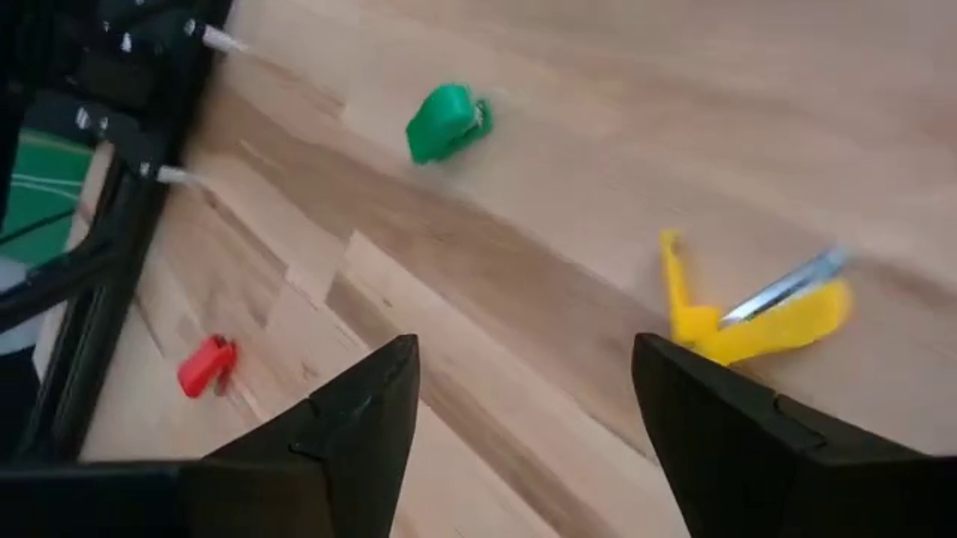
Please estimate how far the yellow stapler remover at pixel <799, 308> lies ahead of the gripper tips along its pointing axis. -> I'd say 1.9 centimeters.
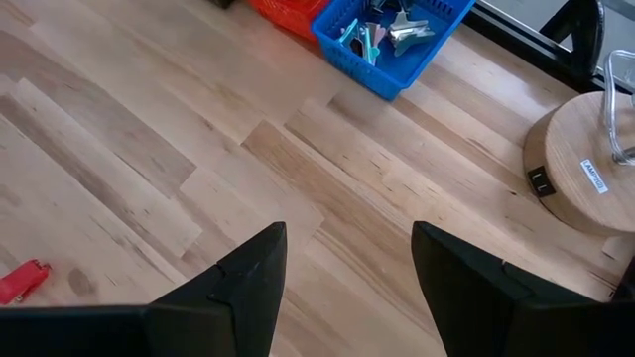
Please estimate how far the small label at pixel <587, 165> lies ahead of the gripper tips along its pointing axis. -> I'd say 18.7 centimeters.
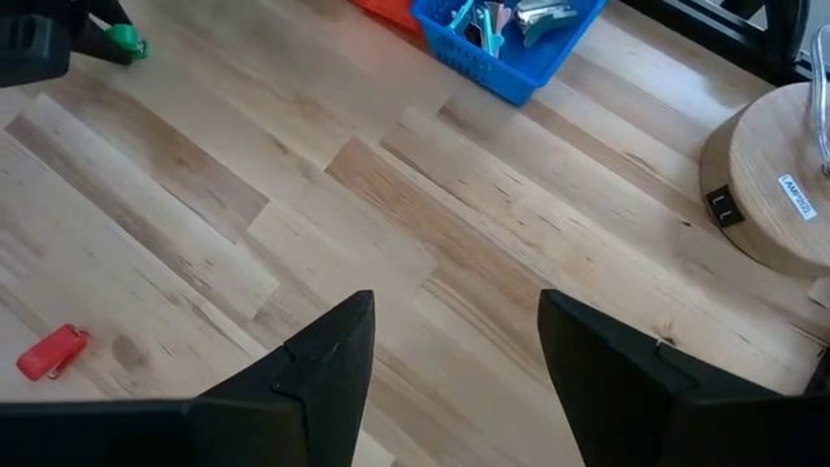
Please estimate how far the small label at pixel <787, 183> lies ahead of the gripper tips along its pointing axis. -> I'd say 18.7 centimeters.
